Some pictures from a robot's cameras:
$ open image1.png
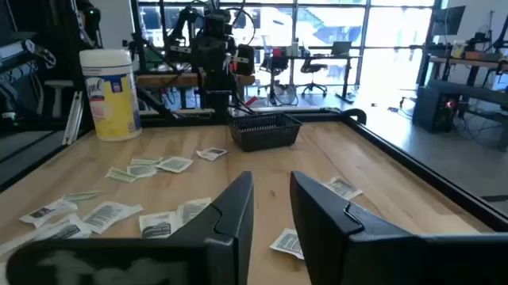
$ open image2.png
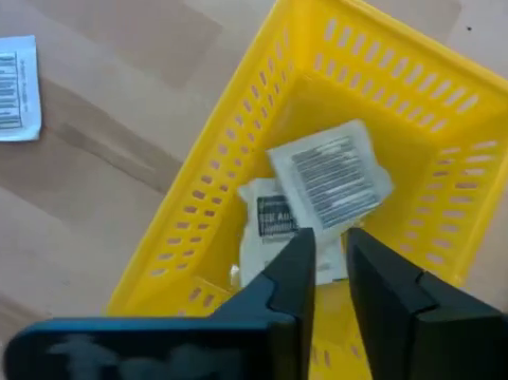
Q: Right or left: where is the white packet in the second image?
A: right
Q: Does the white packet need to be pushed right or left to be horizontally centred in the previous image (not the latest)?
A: right
